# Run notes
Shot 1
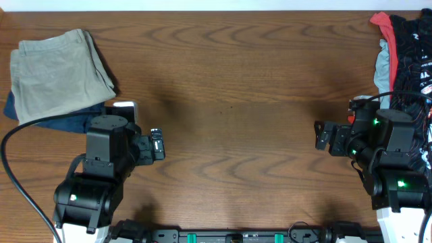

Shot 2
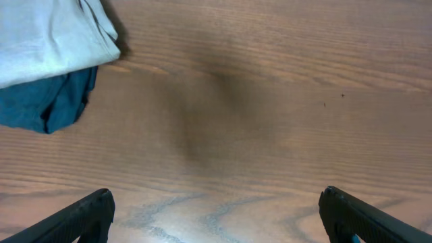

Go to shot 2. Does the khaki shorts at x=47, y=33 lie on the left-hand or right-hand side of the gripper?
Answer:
Left, that's it.
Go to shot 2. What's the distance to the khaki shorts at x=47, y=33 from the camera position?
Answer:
About 11.4 inches.
